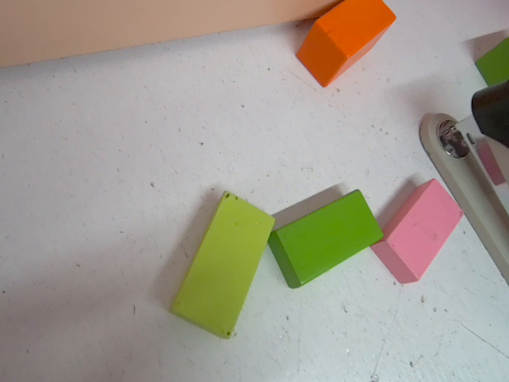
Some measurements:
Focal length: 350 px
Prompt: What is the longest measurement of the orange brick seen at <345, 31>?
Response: 6.4 centimetres.

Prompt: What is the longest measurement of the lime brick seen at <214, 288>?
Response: 5.9 centimetres.

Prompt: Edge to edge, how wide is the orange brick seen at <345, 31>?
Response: Looks like 3.3 centimetres.

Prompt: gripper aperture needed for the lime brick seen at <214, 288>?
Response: Looks like 2.9 centimetres.

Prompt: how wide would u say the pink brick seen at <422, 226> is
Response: Around 3.2 centimetres, I'd say.

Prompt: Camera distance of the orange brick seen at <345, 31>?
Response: 21.1 centimetres from the camera.

